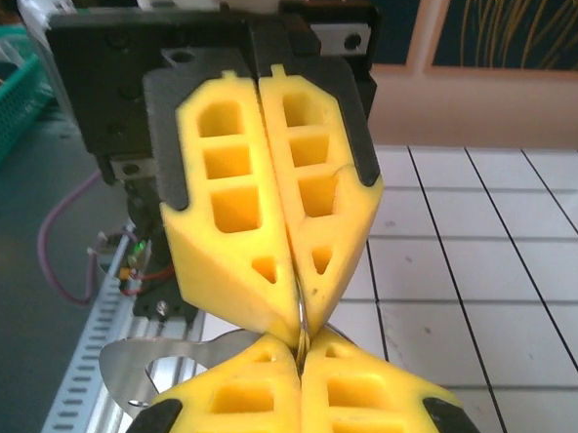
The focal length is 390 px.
Where in the image do you see a green basket, and how far from the camera (in mm)? Answer: (4, 95), 576 millimetres
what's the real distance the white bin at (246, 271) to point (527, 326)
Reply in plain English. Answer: I can't find the white bin in this picture.
